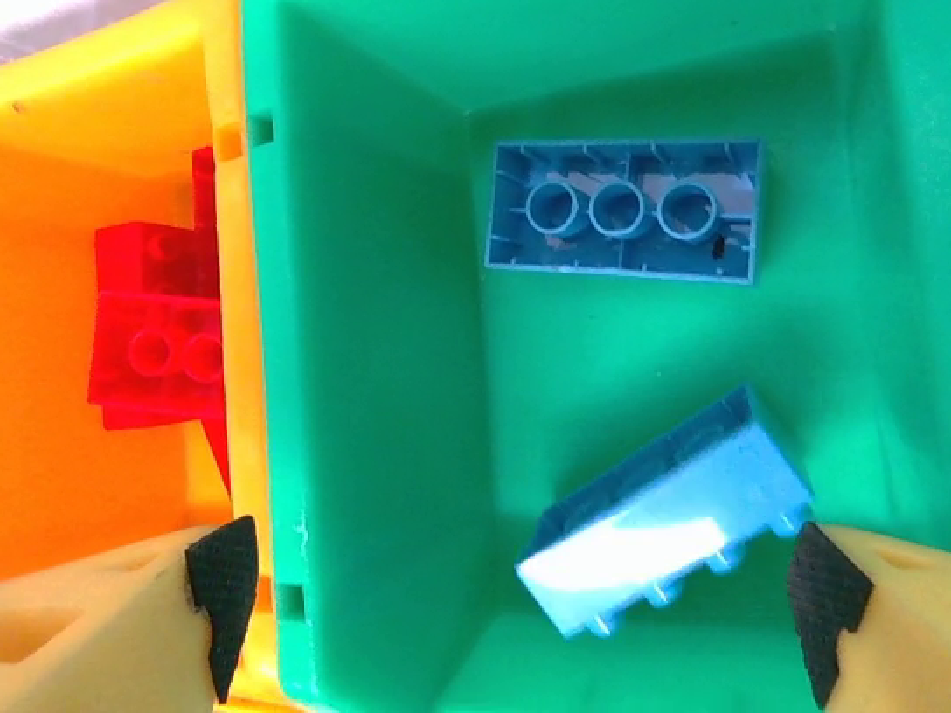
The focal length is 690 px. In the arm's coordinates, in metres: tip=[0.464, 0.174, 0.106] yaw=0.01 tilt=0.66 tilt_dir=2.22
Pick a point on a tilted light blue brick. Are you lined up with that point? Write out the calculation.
Tilted light blue brick: at (673, 521)
Going straight down, the gripper lands at: (630, 484)
Offset right in the picture ≈ 0.009 m
Offset up in the picture ≈ -0.007 m
Picture right, in the arm's axes = (cos(yaw), sin(yaw)) = (cos(0.01), sin(0.01)) = (1.000, 0.010)
Picture up, in the arm's axes = (-sin(yaw), cos(yaw)) = (-0.010, 1.000)
Move = offset right × picture right + offset up × picture up = 0.009 × (1.000, 0.010) + (-0.007) × (-0.010, 1.000) = (0.009, -0.007) m
Target = tip + move = (0.464, 0.174) + (0.009, -0.007) = (0.473, 0.167) m
Length of the move = √(0.009² + (-0.007)²) = 0.011 m
Lined up (within 0.02 m)? 0.011 < 0.02, so yes
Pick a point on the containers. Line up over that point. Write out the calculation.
Containers: at (376, 311)
Going straight down, the gripper lands at: (630, 484)
Offset right in the picture ≈ -0.052 m
Offset up in the picture ≈ 0.038 m
Picture right, in the arm's axes = (cos(yaw), sin(yaw)) = (cos(0.01), sin(0.01)) = (1.000, 0.010)
Picture up, in the arm's axes = (-sin(yaw), cos(yaw)) = (-0.010, 1.000)
Move = offset right × picture right + offset up × picture up = -0.052 × (1.000, 0.010) + 0.038 × (-0.010, 1.000) = (-0.052, 0.037) m
Target = tip + move = (0.464, 0.174) + (-0.052, 0.037) = (0.412, 0.211) m
Length of the move = √((-0.052)² + 0.037²) = 0.064 m
Lined up before the move (within 0.02 m)? 0.064 ≥ 0.02, so no
